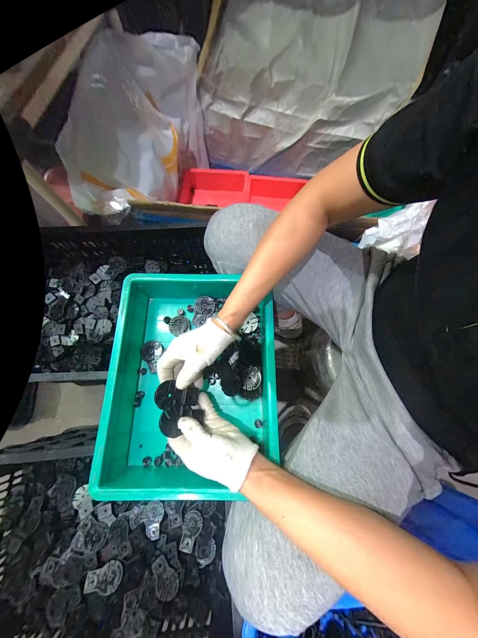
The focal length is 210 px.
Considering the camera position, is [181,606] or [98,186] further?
[98,186]

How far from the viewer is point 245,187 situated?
0.868 m

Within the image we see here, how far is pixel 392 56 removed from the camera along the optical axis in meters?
0.591

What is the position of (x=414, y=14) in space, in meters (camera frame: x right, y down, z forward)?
(0.487, -0.843, 0.592)

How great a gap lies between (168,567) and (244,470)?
36.8 centimetres

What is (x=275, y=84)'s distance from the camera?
65.9 cm

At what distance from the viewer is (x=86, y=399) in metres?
0.682

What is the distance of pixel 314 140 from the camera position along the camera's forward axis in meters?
0.734

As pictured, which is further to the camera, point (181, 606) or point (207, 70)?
point (207, 70)

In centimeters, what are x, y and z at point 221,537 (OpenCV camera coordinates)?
(-3.8, 46.8, 45.7)

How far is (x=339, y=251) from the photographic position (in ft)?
1.250

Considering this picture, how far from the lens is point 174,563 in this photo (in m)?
0.416

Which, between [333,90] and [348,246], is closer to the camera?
[348,246]

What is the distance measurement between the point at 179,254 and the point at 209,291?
0.836 feet

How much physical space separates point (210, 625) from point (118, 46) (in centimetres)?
132.1

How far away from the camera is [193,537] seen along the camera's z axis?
0.435 m

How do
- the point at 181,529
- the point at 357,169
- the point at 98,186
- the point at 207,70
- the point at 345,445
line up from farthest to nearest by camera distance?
the point at 207,70, the point at 98,186, the point at 181,529, the point at 345,445, the point at 357,169

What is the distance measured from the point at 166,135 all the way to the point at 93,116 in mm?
234

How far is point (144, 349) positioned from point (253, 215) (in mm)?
313

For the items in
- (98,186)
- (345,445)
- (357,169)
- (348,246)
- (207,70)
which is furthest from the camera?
(207,70)

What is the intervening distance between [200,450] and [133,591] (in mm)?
378

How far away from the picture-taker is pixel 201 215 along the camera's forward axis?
627 millimetres

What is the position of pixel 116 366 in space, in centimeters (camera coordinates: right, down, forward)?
(-20.0, 7.8, 34.7)
